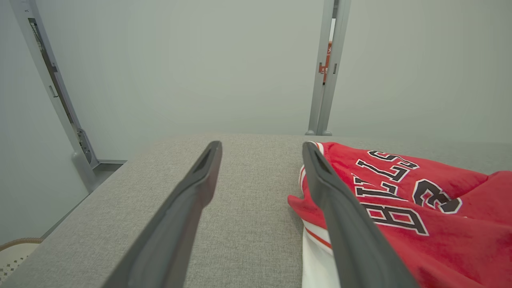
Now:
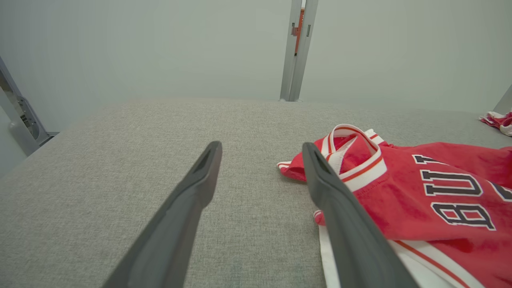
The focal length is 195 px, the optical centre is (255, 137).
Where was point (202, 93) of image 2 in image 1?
[235, 127]
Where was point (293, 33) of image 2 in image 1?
[320, 71]
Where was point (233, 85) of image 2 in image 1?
[264, 120]
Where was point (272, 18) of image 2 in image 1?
[301, 61]
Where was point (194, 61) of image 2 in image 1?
[229, 99]
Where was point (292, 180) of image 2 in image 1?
hidden
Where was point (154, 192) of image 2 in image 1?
[212, 224]
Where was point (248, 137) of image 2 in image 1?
[287, 175]
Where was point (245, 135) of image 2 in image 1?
[284, 172]
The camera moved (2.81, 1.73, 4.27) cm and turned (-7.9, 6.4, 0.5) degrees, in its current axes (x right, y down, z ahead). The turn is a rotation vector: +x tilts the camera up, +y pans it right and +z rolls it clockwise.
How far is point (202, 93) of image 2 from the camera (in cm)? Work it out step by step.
Same point in image 1: (235, 127)
Lens distortion: small
Corrected for the turn = (235, 127) rotated by (7.9, -6.4, -0.5) degrees = (212, 99)
Parallax in x = 212 − 202 = 10 px
Pixels from centre = 212 − 255 = -43 px
Depth = (focal length × move right − pixels from centre × move ahead) ÷ parallax = (195 × 2.81 − (-43) × 4.27) ÷ 10 = (547.95 − (-183.61)) ÷ 10 = 731.56 ÷ 10 = 73.2 cm
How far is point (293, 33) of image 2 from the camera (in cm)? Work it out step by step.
Same point in image 1: (320, 71)
Lens distortion: small
Corrected for the turn = (320, 71) rotated by (7.9, -6.4, -0.5) degrees = (299, 41)
Parallax in y = 41 − 33 = 8 px, too small to triangulate
Depth by eye ≈ 63.4 cm
